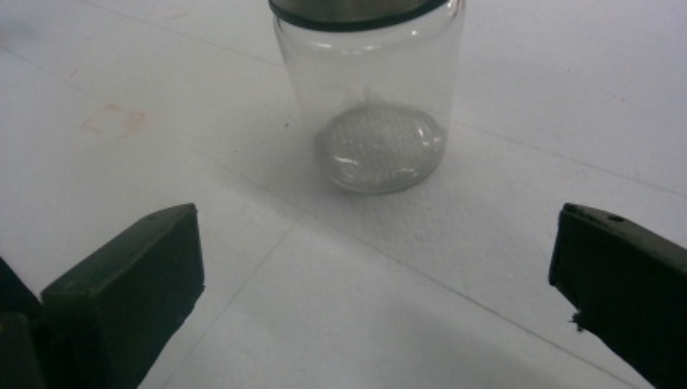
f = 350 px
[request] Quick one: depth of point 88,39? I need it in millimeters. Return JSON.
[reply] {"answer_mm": 329}
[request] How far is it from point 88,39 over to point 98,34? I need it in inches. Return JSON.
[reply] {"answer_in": 0.4}
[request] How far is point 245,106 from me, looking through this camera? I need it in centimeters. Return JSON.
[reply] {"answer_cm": 23.9}
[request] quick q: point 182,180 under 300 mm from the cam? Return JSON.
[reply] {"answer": true}
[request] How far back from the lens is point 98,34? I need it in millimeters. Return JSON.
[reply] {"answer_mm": 332}
